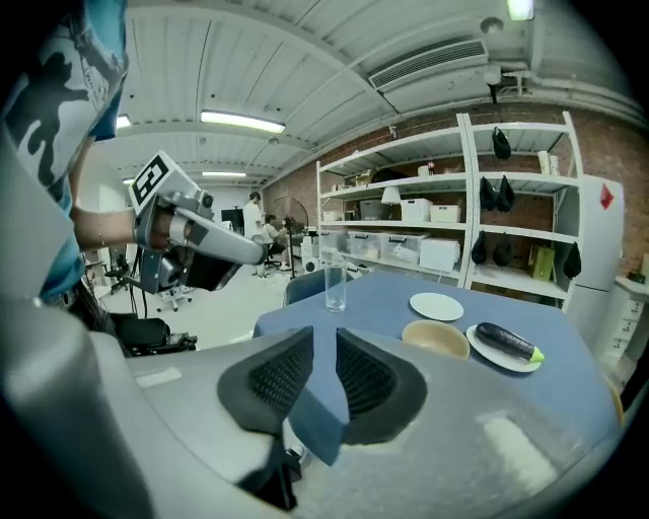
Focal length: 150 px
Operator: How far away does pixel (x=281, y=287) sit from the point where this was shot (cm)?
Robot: 224 cm
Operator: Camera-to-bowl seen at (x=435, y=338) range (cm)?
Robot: 24 cm
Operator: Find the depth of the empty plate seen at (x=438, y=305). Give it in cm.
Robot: 38 cm
